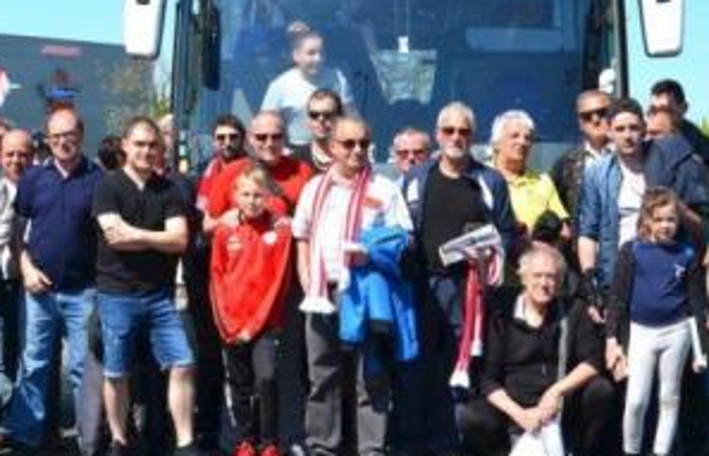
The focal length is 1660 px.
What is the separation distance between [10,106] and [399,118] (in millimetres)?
67060

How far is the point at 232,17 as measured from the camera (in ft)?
32.5

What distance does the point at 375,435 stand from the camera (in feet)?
28.6

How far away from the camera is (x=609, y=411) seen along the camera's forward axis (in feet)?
28.9

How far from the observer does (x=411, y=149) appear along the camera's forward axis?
893cm

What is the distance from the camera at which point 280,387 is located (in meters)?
8.95

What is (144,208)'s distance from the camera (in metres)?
8.62

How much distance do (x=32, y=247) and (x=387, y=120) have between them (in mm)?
2229

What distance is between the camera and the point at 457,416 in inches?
355

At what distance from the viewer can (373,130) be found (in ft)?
31.8

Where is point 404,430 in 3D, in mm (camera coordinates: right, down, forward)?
(267, 1098, 9136)

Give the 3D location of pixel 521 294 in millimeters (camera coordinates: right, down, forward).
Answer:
(879, 350, 8917)

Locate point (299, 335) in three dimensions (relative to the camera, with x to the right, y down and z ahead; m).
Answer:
(-0.30, 0.58, 9.02)

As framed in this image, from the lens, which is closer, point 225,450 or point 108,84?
point 225,450

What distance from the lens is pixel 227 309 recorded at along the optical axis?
28.6 ft

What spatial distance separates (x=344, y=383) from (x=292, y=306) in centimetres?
56

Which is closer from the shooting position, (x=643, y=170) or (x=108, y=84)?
(x=643, y=170)

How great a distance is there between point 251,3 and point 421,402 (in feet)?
8.52

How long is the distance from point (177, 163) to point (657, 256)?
9.98 ft

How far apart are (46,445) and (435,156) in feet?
8.99
